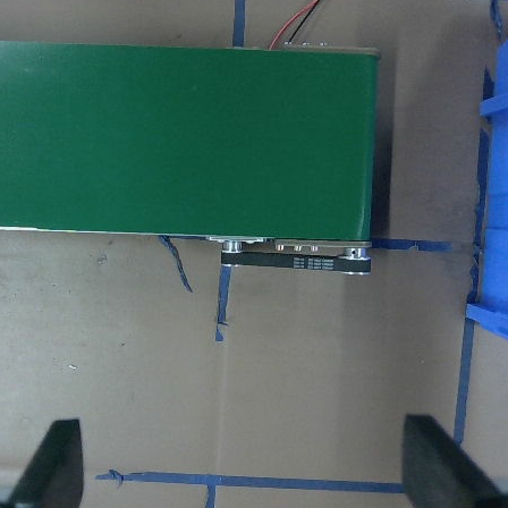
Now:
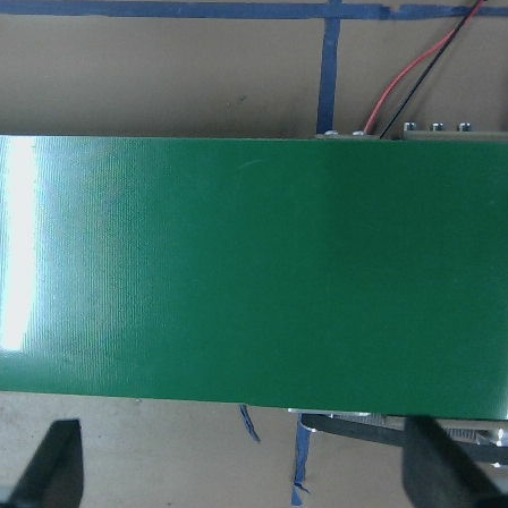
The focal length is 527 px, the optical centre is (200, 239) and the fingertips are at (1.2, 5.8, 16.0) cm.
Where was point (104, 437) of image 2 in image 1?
[73, 292]
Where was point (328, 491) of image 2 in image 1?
[243, 328]
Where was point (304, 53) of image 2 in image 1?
[222, 5]
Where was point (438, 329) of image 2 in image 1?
[307, 175]
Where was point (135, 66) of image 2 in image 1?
[100, 8]
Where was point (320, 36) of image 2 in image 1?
out of view
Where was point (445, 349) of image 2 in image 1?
[312, 190]
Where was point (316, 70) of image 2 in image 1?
[231, 17]
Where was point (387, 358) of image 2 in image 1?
[272, 198]
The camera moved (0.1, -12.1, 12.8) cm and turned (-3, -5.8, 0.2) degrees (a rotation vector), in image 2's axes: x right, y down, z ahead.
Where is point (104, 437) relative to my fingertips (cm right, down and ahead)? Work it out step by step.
Same point in image 1: (73, 292)
Lens distortion: small
Without the rotation = (73, 292) rotated by (3, 5.8, -0.2) degrees = (129, 264)
Parallax in y = 264 - 437 = -173 px
Pixels from centre = 264 - 239 = 25 px
Depth = (focal length × move down - pixels from centre × move ahead) / parallax = (527 × (-12.1) - 25 × 12.8) / (-173) = (-6376.7 - 320) / (-173) = -6696.7 / (-173) = 38.7 cm
Right of the camera = (x - centre x) × depth / focal length = (104 - 200) × 38.7 / 527 = -7.0 cm
Down from the camera = (y - centre y) × depth / focal length = (437 - 239) × 38.7 / 527 = 14.5 cm
Offset = (right, down, depth) - fingertips = (-7.0, 14.5, 38.7) - (1.2, 5.8, 16.0) = (-8.2, 8.7, 22.7) cm
Between the fingers? no
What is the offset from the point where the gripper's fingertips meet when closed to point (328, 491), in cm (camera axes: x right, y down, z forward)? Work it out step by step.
Same point in image 1: (243, 328)
Lens distortion: small
Without the rotation = (243, 328) rotated by (3, 5.8, -0.2) degrees = (297, 301)
Parallax in y = 301 - 491 = -190 px
Pixels from centre = 301 - 239 = 62 px
Depth = (focal length × move down - pixels from centre × move ahead) / parallax = (527 × (-12.1) - 62 × 12.8) / (-190) = (-6376.7 - 793.6) / (-190) = -7170.3 / (-190) = 37.7 cm
Right of the camera = (x - centre x) × depth / focal length = (328 - 200) × 37.7 / 527 = 9.2 cm
Down from the camera = (y - centre y) × depth / focal length = (491 - 239) × 37.7 / 527 = 18.0 cm
Offset = (right, down, depth) - fingertips = (9.2, 18.0, 37.7) - (1.2, 5.8, 16.0) = (8.0, 12.2, 21.7) cm
Between the fingers? no
